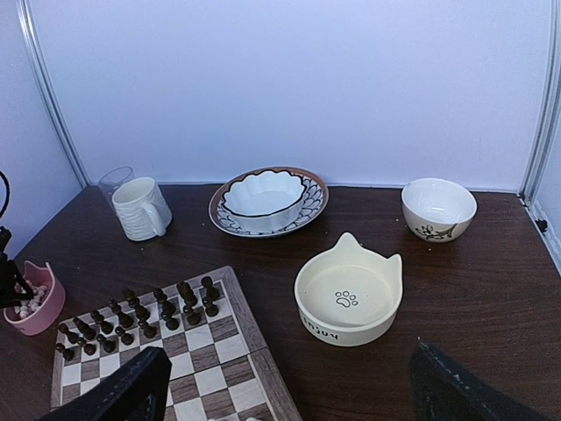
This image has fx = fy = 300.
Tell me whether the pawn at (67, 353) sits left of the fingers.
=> yes
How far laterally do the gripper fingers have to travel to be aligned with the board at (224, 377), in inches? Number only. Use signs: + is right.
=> -2.5
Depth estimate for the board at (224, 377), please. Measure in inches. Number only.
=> 10.6
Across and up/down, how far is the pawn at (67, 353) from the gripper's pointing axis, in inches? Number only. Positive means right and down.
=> [-11.1, 7.8]
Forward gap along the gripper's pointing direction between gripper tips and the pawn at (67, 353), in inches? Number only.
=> 4.7
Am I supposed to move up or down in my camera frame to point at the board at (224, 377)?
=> down
